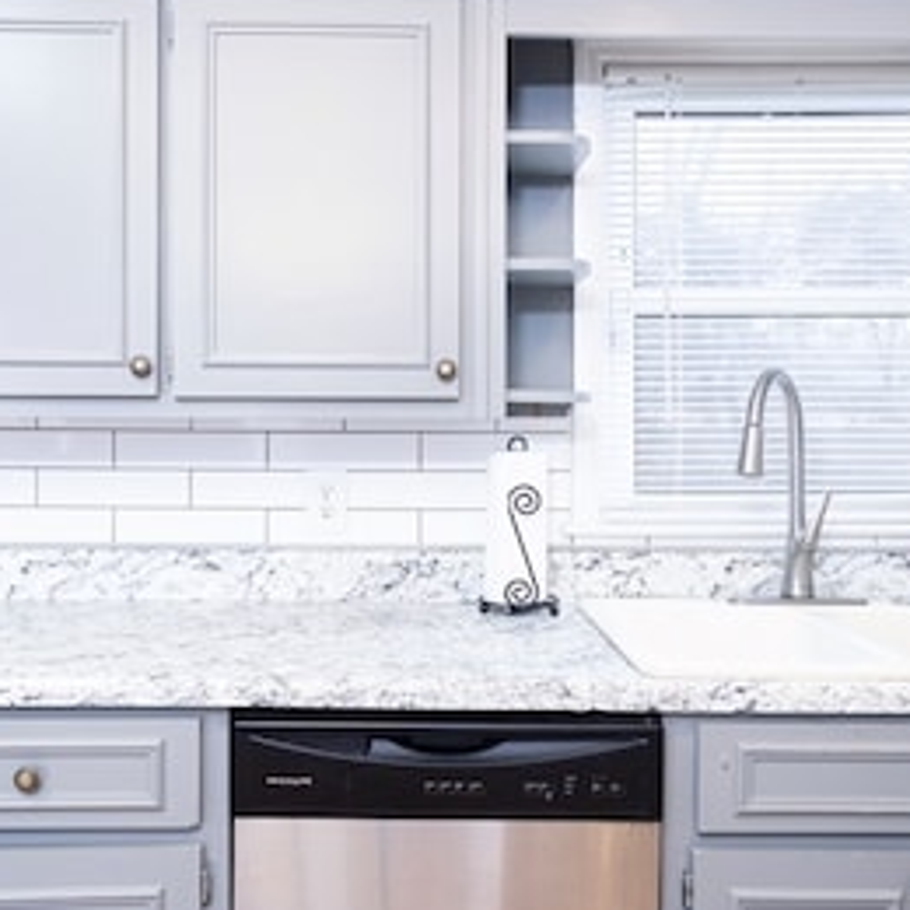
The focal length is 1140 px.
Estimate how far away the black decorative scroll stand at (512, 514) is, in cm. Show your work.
Opposite edges: (518, 436), (516, 614)
True size ≈ 31.6 cm
Apparent size = √((518 − 516)² + (614 − 436)²) = 178 px
Depth = focal length × true size ÷ apparent size = 1140 × 31.6 ÷ 178 = 202.4 cm
